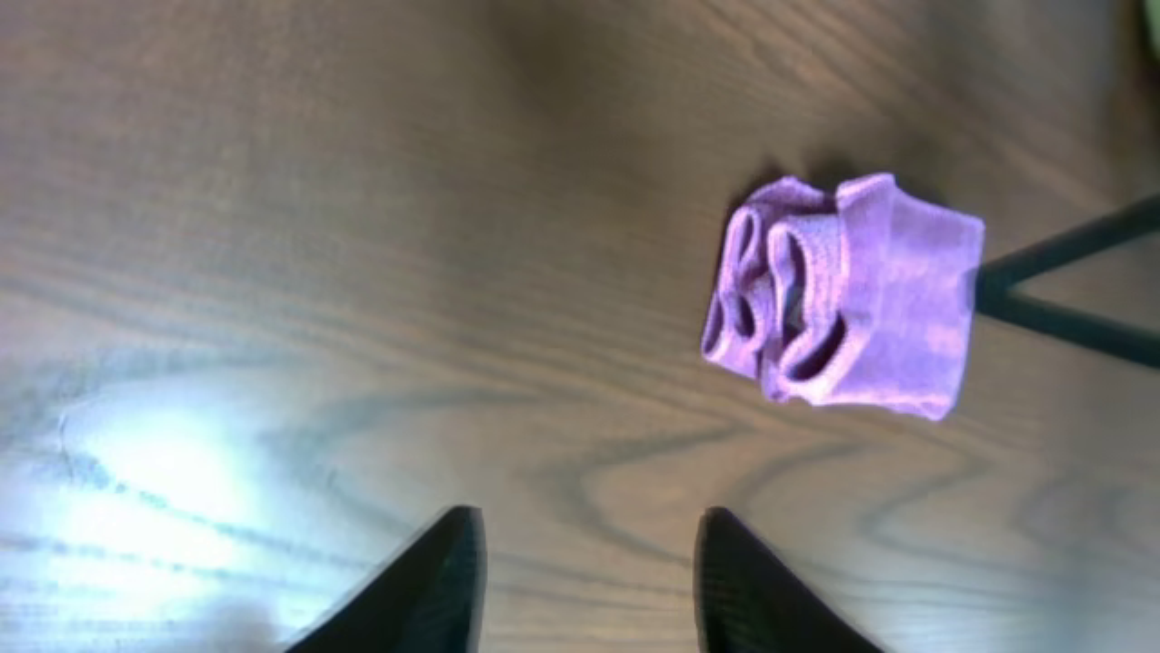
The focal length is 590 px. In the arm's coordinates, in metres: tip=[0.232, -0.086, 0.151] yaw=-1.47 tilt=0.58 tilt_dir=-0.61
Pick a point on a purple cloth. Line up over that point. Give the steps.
Purple cloth: pixel (843, 292)
Where the gripper would land: (427, 397)
Error right in the picture ≈ 0.187 m
Error up in the picture ≈ 0.046 m
Picture right, in the arm's axes = (cos(yaw), sin(yaw)) = (cos(-1.47), sin(-1.47)) = (0.101, -0.995)
Picture up, in the arm's axes = (-sin(yaw), cos(yaw)) = (0.995, 0.101)
Move = error right · picture right + error up · picture up = 0.187 · (0.101, -0.995) + 0.046 · (0.995, 0.101) = (0.065, -0.181) m
Target = tip + move = (0.232, -0.086) + (0.065, -0.181) = (0.297, -0.267) m
Length of the move = √(0.065² + (-0.181)²) = 0.192 m
Already lined up (within 0.02 m)? 0.192 ≥ 0.02, so no
